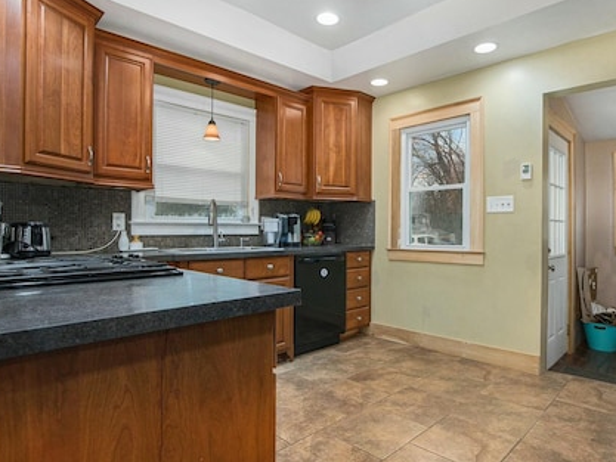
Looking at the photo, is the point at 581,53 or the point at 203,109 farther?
the point at 203,109

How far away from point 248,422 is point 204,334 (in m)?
0.28

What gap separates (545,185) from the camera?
9.12ft

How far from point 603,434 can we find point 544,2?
248 cm

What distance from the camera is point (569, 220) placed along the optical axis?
3.44m

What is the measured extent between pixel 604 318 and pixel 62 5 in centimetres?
495

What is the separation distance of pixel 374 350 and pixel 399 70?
244cm

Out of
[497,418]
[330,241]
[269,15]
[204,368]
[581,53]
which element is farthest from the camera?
[330,241]

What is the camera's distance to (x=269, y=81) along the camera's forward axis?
3655mm

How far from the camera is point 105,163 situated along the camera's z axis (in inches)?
109

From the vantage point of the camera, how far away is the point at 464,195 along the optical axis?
10.9 ft

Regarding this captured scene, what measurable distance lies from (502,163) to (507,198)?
286mm

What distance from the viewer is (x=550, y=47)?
2711 millimetres

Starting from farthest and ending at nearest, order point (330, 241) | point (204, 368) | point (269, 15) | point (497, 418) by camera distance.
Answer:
1. point (330, 241)
2. point (269, 15)
3. point (497, 418)
4. point (204, 368)

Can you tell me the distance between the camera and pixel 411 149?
379 cm

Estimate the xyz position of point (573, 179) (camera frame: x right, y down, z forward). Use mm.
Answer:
(2552, -495, 3496)

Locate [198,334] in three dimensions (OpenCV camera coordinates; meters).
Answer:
(-0.25, 0.25, 0.99)

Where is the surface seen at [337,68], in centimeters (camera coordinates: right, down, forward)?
(29, -146, 357)

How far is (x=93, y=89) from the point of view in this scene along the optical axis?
2.74 meters

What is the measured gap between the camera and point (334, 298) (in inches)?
144

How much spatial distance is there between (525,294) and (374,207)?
1.68 metres

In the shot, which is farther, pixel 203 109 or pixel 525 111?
pixel 203 109

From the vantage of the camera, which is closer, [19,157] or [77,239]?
[19,157]
